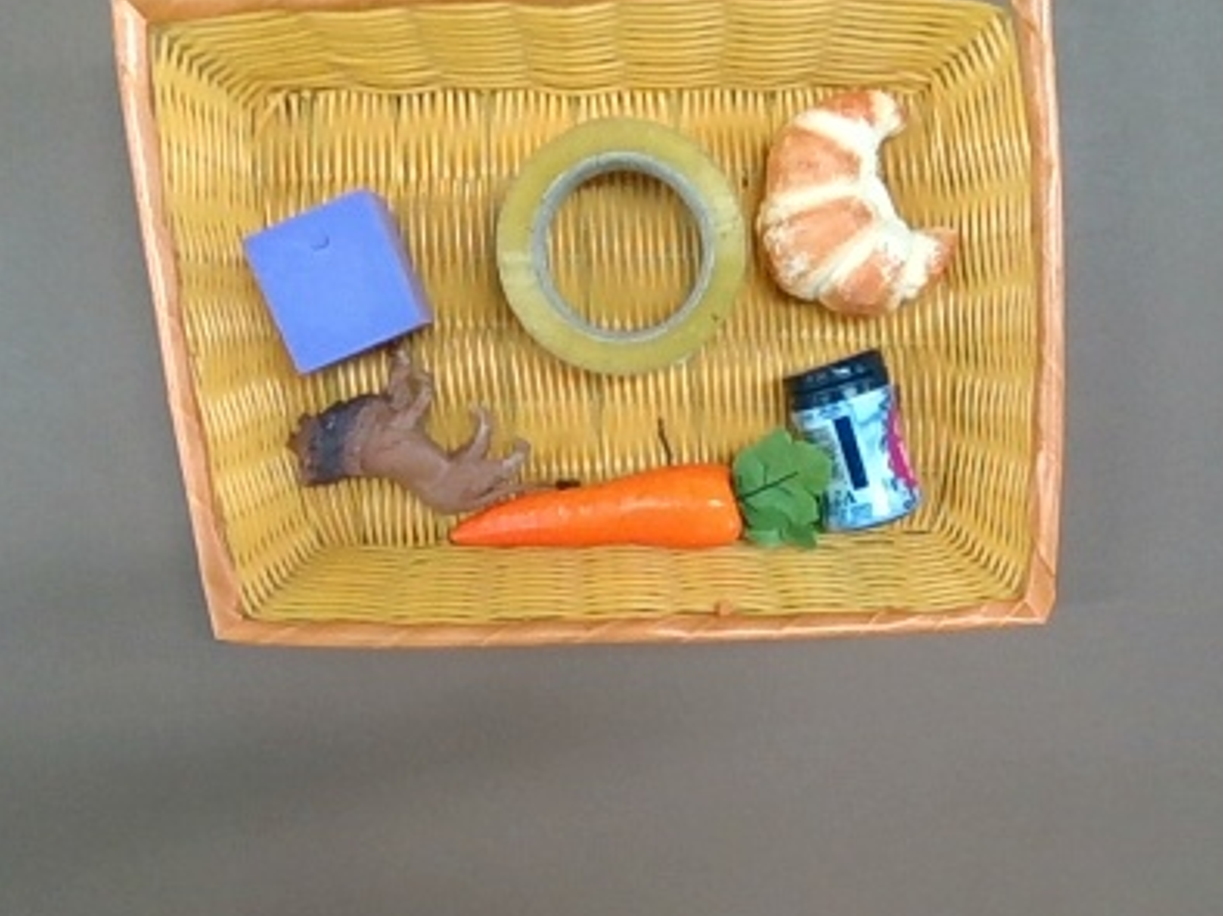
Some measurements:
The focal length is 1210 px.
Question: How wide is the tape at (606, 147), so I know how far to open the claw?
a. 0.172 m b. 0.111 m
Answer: b

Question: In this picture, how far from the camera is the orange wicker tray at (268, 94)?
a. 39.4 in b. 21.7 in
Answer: b

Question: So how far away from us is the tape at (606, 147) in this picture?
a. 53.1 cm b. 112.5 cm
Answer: a

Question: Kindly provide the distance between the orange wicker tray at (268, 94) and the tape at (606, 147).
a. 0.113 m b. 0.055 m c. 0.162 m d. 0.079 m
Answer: c

